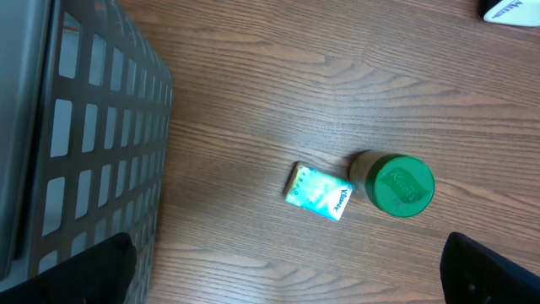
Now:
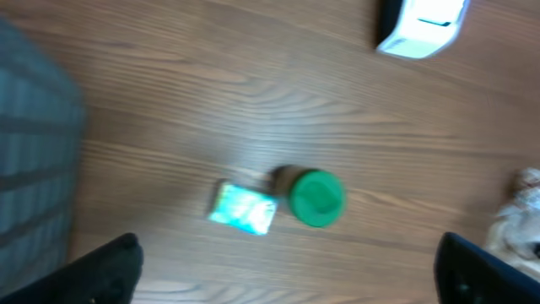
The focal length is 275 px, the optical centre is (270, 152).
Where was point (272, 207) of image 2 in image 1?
[346, 193]
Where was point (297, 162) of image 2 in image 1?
[376, 147]
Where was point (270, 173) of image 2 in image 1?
[346, 158]
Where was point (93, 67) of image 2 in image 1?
[180, 51]
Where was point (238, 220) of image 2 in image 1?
[312, 204]
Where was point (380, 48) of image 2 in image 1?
[483, 17]
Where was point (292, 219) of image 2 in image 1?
[368, 207]
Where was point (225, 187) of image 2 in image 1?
[301, 169]
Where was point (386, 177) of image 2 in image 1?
[480, 168]
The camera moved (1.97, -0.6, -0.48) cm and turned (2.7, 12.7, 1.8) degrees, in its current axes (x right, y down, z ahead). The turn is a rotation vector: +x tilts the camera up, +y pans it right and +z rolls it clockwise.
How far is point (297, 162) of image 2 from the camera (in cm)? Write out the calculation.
Match in image 1: (376, 147)
Lens distortion: small
With the camera's turn undone = (376, 147) rotated by (-2.7, -12.7, -1.8) degrees = (311, 158)
Disparity in x = 311 - 297 = 14 px
Pixels from centre = 311 - 270 = 41 px
Depth = (focal length × move right - pixels from centre × move ahead) / disparity = (275 × 1.97 - 41 × (-0.48)) / 14 = (541.75 - (-19.68)) / 14 = 561.43 / 14 = 40.1 cm
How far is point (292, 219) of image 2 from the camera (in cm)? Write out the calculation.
Match in image 1: (368, 207)
Lens distortion: small
With the camera's turn undone = (368, 207) rotated by (-2.7, -12.7, -1.8) degrees = (306, 215)
Disparity in x = 306 - 292 = 14 px
Pixels from centre = 306 - 270 = 36 px
Depth = (focal length × move right - pixels from centre × move ahead) / disparity = (275 × 1.97 - 36 × (-0.48)) / 14 = (541.75 - (-17.28)) / 14 = 559.03 / 14 = 39.9 cm
